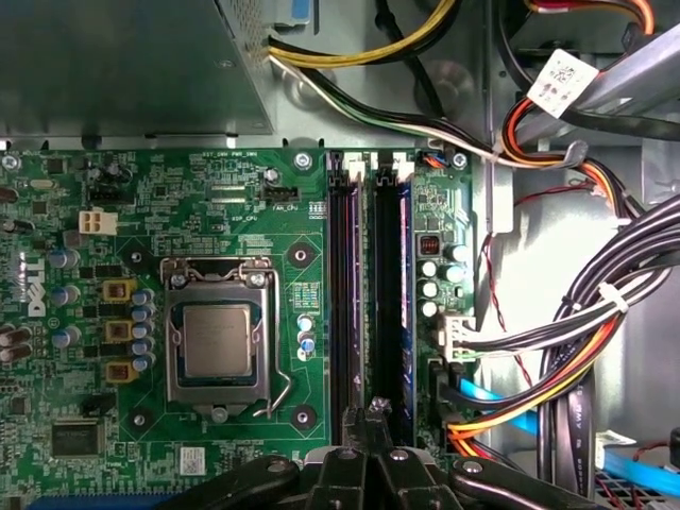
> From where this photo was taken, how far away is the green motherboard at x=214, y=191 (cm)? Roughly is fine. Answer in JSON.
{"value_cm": 19}
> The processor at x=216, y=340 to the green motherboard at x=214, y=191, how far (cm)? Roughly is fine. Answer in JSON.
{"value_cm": 7}
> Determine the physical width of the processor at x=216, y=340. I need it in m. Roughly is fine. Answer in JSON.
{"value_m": 0.03}
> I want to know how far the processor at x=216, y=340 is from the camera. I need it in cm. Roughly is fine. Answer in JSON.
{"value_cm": 19}
